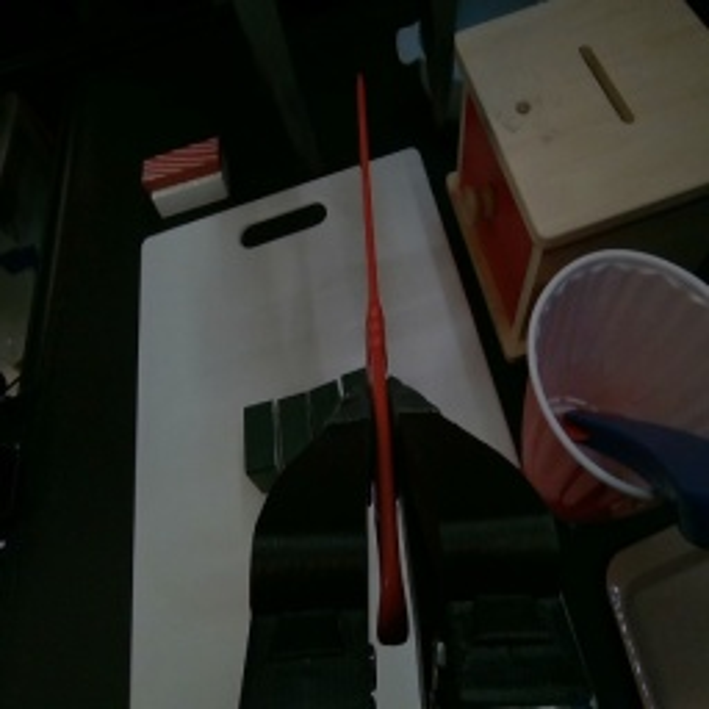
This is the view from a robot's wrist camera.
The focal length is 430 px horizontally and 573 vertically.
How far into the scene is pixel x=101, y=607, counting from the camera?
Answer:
Pixel x=101, y=607 sits about 28.6 cm away.
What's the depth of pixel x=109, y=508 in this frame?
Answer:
Close to 31.1 cm.
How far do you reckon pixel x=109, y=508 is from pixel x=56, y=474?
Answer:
It's about 5.3 cm.
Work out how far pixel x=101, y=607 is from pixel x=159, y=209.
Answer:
Around 25.8 cm, point to point.
